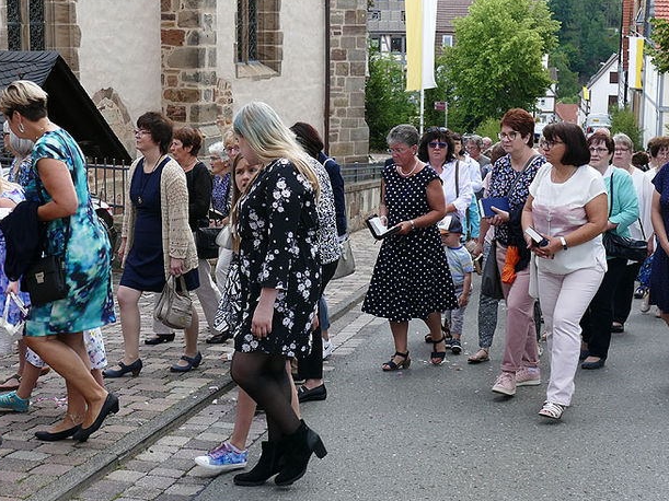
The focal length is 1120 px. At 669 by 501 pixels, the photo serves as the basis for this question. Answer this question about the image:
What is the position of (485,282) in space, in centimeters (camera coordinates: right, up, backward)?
(115, -25, -862)

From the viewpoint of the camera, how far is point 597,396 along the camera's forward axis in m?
7.64

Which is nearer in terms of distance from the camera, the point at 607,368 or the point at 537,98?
the point at 607,368

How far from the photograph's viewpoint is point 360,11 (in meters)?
27.1

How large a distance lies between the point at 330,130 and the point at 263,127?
2212 centimetres

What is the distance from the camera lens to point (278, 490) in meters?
5.54

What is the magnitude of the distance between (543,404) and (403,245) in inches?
67.3

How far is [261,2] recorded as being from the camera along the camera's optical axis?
24.5 meters

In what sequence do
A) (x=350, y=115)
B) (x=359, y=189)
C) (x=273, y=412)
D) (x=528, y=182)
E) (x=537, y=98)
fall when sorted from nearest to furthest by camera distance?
(x=273, y=412) < (x=528, y=182) < (x=359, y=189) < (x=350, y=115) < (x=537, y=98)

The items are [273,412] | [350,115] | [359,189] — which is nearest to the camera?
[273,412]

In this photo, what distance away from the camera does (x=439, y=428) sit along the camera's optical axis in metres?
6.72

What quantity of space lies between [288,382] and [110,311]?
113 centimetres

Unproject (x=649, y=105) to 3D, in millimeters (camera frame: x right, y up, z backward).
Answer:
(15277, 7042, -54605)

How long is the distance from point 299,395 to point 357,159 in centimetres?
2052

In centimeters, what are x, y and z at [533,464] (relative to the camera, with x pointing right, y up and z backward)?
(105, -113, -601)

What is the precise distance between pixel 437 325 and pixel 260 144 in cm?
372

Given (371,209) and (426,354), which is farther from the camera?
(371,209)

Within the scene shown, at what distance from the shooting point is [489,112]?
2873 inches

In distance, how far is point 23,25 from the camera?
17079 mm

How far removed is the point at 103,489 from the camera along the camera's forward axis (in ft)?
17.9

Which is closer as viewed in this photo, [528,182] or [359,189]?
[528,182]

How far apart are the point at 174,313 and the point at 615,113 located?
54.7 meters

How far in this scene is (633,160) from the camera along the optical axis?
452 inches
